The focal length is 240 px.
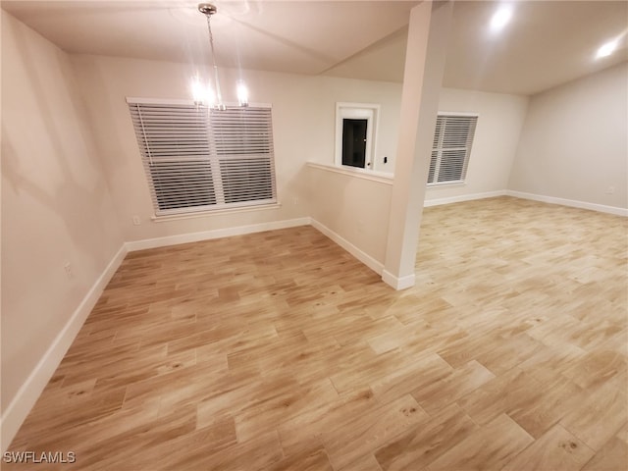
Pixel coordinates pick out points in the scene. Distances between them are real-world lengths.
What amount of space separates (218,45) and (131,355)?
303cm

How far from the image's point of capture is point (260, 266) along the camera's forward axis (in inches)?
119

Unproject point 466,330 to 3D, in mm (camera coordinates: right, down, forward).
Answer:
(1236, 767, 1976)

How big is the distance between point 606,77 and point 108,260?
8.59 meters

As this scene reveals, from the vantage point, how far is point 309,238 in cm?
383

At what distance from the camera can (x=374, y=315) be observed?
84.7 inches

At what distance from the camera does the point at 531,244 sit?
3506 mm

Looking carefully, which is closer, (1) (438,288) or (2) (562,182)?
(1) (438,288)

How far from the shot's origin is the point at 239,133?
3652mm

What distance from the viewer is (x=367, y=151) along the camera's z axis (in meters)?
4.72

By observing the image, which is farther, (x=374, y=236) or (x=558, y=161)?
(x=558, y=161)

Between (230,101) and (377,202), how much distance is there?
8.29 feet

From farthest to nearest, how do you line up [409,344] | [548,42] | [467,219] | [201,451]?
1. [467,219]
2. [548,42]
3. [409,344]
4. [201,451]

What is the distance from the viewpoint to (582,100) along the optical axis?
4.85 m

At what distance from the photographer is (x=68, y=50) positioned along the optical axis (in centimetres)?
257

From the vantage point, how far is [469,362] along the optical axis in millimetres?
1688

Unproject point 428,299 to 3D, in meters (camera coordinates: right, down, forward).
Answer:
(1.10, 0.62, 2.35)

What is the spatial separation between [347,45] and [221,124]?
198cm

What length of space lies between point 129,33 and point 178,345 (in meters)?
2.81

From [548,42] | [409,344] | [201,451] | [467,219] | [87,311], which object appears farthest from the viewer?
[467,219]

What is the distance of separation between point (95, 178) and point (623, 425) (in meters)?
4.73

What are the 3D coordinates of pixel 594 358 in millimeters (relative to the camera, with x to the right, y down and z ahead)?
(1942, 854, 1691)

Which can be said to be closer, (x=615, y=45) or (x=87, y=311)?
(x=87, y=311)
